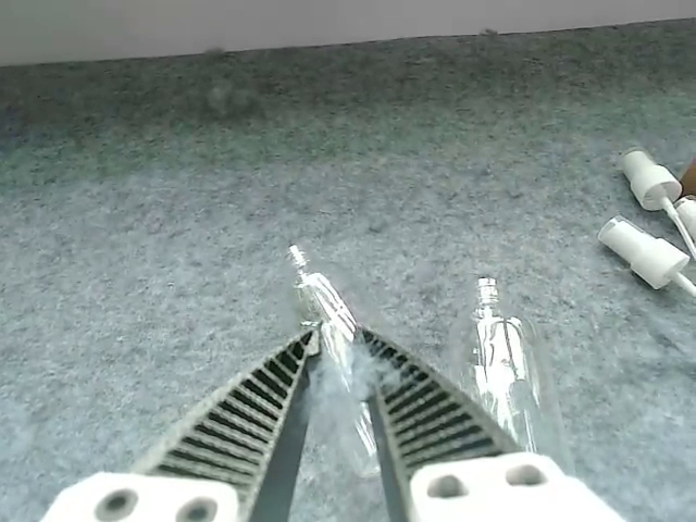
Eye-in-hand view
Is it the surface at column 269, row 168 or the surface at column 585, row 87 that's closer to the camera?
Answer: The surface at column 269, row 168
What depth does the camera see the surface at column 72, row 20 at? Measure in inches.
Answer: 15.5 inches
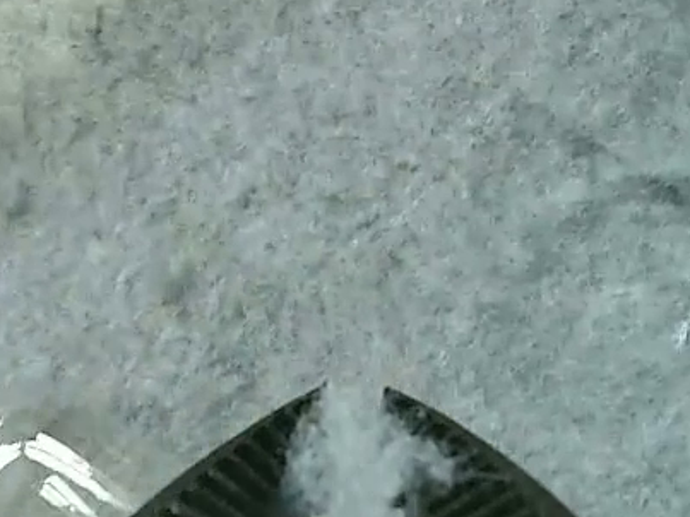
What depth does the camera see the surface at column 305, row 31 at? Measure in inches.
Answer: 8.6 inches
